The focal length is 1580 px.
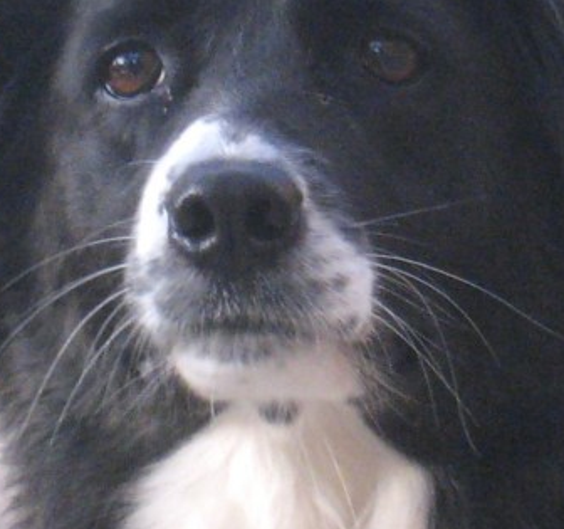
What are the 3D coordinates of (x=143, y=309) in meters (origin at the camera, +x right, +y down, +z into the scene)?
(-0.19, 0.06, 2.23)

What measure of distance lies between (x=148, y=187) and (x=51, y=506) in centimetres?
68

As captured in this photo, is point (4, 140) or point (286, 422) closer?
point (286, 422)

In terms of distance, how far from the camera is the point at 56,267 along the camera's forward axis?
257 centimetres

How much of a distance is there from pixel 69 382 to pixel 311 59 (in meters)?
0.66

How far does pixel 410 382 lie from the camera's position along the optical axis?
7.61 ft

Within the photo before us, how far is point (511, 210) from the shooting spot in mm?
2424

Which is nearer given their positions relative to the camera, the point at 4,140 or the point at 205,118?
the point at 205,118

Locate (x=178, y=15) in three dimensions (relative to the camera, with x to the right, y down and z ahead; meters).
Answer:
(-0.16, -0.39, 2.47)

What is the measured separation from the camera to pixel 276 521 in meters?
2.40

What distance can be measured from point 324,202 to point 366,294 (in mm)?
146

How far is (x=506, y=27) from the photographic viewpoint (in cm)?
254

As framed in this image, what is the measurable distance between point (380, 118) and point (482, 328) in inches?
13.9

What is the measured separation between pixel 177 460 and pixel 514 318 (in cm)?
57

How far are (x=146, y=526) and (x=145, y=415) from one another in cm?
19

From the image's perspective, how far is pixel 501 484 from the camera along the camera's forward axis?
7.83 feet

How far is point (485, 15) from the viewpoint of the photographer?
8.29 ft

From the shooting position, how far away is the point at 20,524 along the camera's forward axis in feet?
8.87

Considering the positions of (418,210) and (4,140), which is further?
(4,140)

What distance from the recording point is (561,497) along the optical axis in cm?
237

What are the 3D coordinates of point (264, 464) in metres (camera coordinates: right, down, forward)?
(-0.03, 0.30, 2.40)
